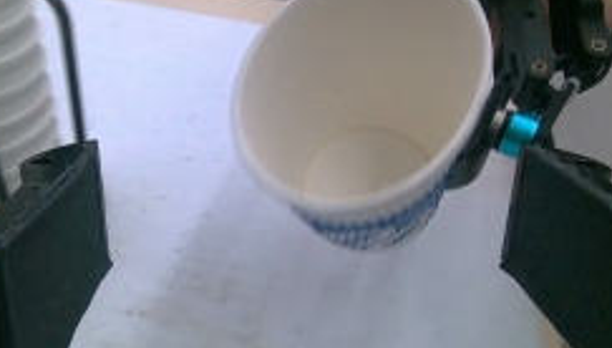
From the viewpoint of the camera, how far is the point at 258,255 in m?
0.311

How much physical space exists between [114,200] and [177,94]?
12.9 cm

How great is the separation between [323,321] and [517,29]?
0.542 feet

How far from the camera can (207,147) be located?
38.2cm

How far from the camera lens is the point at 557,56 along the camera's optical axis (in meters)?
0.202

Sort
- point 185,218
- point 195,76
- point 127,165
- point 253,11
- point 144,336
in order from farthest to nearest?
point 253,11 > point 195,76 > point 127,165 > point 185,218 > point 144,336

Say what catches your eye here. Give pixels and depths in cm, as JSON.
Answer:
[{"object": "cup", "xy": [358, 104], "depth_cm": 18.6}]

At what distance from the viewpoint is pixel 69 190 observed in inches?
3.19

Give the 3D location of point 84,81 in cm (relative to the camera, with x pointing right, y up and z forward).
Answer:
(-18.1, 7.5, 43.0)

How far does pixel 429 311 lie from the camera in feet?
0.976

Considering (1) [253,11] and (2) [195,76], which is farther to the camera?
(1) [253,11]

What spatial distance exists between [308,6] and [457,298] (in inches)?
7.81

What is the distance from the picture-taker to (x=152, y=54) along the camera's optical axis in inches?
18.76

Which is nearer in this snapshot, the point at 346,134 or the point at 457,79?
the point at 457,79

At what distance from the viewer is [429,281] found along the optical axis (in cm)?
31.4

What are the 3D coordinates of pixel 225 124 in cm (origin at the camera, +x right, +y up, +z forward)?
(-6.1, 3.7, 40.5)

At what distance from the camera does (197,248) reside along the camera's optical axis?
1.016 ft

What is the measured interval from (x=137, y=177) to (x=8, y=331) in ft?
0.965
